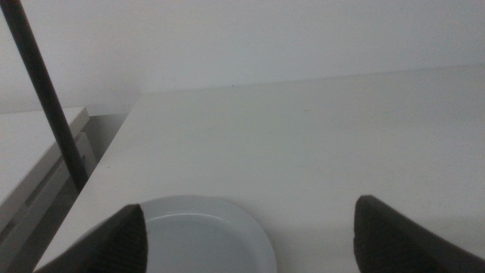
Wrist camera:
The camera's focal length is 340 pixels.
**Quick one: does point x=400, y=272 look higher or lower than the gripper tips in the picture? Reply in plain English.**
Point x=400, y=272 is lower in the picture.

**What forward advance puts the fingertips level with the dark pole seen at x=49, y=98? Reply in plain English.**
The approach depth from the fingertips to the dark pole seen at x=49, y=98 is about 10.8 in.

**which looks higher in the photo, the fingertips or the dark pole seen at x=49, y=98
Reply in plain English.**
The dark pole seen at x=49, y=98 is higher in the photo.

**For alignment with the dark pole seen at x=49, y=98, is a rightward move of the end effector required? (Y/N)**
N

